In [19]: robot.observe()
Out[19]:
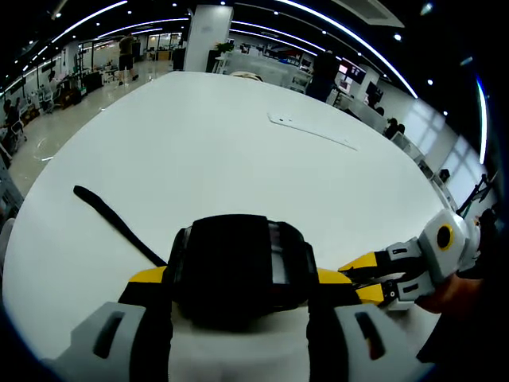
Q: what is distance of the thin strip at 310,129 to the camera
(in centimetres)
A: 40.3
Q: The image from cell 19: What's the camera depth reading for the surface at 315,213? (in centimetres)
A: 20.6
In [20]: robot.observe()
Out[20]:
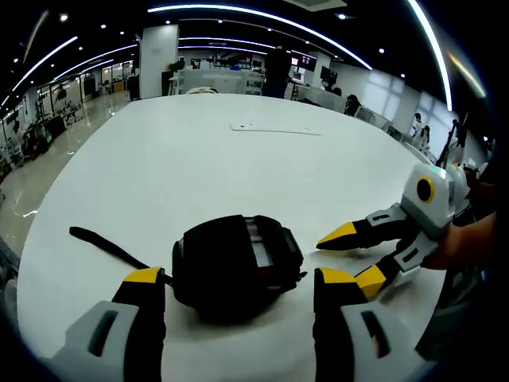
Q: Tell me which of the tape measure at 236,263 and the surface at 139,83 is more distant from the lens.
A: surface at 139,83
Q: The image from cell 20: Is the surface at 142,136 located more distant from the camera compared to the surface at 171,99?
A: No
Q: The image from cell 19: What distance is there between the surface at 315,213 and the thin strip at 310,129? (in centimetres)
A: 28.8
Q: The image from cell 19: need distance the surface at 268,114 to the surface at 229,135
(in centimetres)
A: 18.0
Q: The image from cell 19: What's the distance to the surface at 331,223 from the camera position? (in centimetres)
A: 20.1
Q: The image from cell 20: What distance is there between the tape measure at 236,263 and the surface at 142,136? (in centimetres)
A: 40.0
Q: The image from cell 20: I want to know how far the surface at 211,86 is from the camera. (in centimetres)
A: 96.3
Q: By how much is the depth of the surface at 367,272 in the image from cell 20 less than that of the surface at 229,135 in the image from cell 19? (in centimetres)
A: 17.2
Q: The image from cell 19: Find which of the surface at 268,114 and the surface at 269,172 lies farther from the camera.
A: surface at 268,114
